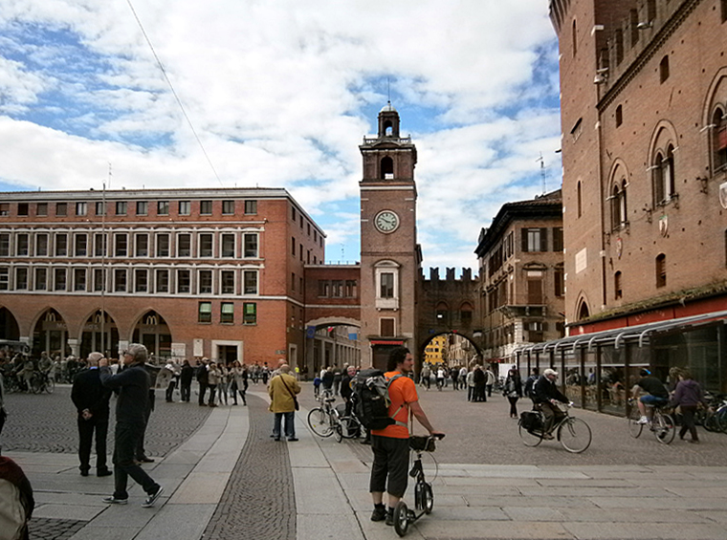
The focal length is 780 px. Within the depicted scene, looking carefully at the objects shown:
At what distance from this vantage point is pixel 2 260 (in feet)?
221

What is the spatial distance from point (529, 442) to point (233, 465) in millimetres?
6569

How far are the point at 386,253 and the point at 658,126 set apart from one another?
3707 cm

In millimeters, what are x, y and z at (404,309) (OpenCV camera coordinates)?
(3331, 3214, 63696)

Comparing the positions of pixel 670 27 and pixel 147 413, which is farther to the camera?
pixel 670 27

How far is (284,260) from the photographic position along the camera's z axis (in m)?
63.8

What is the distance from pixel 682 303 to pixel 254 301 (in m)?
43.2

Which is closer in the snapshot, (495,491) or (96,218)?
(495,491)

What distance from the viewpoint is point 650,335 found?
2195cm

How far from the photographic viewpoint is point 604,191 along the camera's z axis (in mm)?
35161

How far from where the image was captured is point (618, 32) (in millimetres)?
34011

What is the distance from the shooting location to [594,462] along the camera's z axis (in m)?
13.2

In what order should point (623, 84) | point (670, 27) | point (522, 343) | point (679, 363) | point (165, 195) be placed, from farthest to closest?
1. point (165, 195)
2. point (522, 343)
3. point (623, 84)
4. point (670, 27)
5. point (679, 363)

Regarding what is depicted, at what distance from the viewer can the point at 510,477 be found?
11.3m

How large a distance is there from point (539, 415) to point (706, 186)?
517 inches

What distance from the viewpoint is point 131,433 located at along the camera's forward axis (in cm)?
859

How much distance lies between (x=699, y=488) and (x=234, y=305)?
55.5 metres

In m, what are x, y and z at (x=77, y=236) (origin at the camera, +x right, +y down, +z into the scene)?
(-24.44, -2.87, 66.52)

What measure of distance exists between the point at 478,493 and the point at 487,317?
59.7 metres

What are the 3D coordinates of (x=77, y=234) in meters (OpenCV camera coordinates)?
(-24.44, -3.03, 66.52)

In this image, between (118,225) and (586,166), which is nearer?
(586,166)

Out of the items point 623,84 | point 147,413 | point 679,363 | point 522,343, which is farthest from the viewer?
point 522,343

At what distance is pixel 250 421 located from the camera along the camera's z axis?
834 inches
